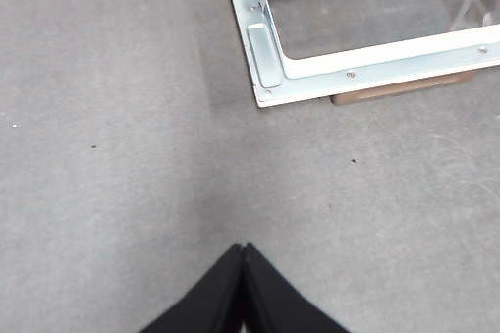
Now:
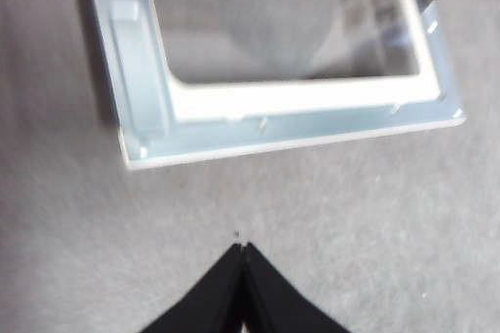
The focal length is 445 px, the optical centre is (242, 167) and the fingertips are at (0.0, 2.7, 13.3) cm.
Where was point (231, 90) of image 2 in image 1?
[328, 57]
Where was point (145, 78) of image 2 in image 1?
[268, 59]
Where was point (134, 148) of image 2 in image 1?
[261, 96]
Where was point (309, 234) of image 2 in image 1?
[423, 161]
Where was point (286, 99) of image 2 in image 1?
[375, 55]
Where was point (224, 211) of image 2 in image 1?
[342, 146]
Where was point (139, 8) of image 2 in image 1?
[265, 22]
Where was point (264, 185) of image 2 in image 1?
[376, 127]
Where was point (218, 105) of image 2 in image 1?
[319, 67]
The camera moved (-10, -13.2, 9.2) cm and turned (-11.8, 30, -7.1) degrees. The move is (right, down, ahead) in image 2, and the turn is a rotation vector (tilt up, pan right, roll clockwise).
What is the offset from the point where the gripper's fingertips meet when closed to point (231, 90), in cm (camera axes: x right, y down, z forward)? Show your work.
In image 1: (328, 57)
Lens distortion: small
Corrected for the turn = (328, 57) rotated by (11.8, -30, 7.1) degrees = (107, -57)
Shift in y = -57 - 90 = -147 px
Pixels from centre = -57 - 167 = -224 px
Depth = (focal length · move down - pixels from centre · move ahead) / shift = (445 · (-13.2) - (-224) · 9.2) / (-147) = (-5874 - (-2060.8)) / (-147) = -3813.2 / (-147) = 25.9 cm
Right of the camera = (x - centre x) · depth / focal length = (231 - 242) · 25.9 / 445 = -0.6 cm
Down from the camera = (y - centre y) · depth / focal length = (90 - 167) · 25.9 / 445 = -4.5 cm
From the fingertips = (right, down, depth) - fingertips = (-0.6, -4.5, 25.9) - (0.0, 2.7, 13.3) = (-0.6, -7.2, 12.6) cm
Between the fingers? no
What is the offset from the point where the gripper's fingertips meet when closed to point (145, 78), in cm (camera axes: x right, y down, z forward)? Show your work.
In image 1: (268, 59)
Lens distortion: small
Corrected for the turn = (268, 59) rotated by (11.8, -30, 7.1) degrees = (34, -77)
Shift in y = -77 - 78 = -155 px
Pixels from centre = -77 - 167 = -244 px
Depth = (focal length · move down - pixels from centre · move ahead) / shift = (445 · (-13.2) - (-244) · 9.2) / (-155) = (-5874 - (-2244.8)) / (-155) = -3629.2 / (-155) = 23.4 cm
Right of the camera = (x - centre x) · depth / focal length = (145 - 242) · 23.4 / 445 = -5.1 cm
Down from the camera = (y - centre y) · depth / focal length = (78 - 167) · 23.4 / 445 = -4.7 cm
From the fingertips = (right, down, depth) - fingertips = (-5.1, -4.7, 23.4) - (0.0, 2.7, 13.3) = (-5.1, -7.4, 10.1) cm
Between the fingers? no
